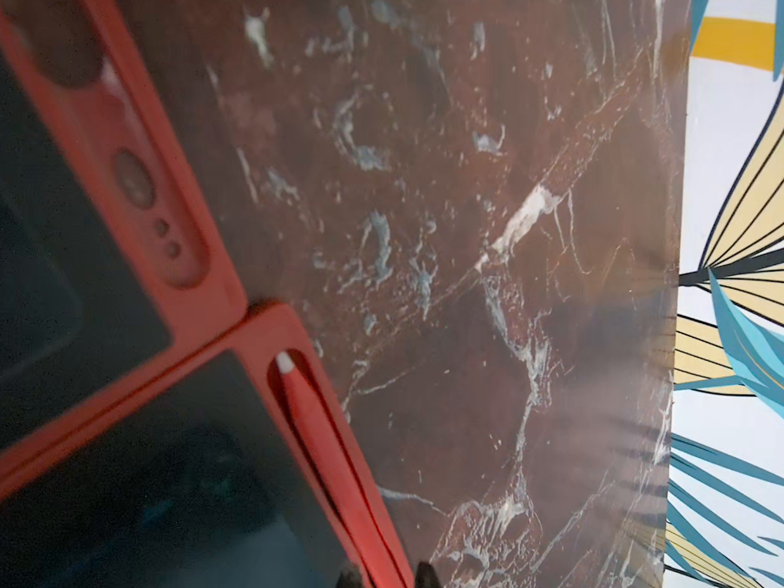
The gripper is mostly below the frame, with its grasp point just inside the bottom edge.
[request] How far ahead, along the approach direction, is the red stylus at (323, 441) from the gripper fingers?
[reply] 0.9 in
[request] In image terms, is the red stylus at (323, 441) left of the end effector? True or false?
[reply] true
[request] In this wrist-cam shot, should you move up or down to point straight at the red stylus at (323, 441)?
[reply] up
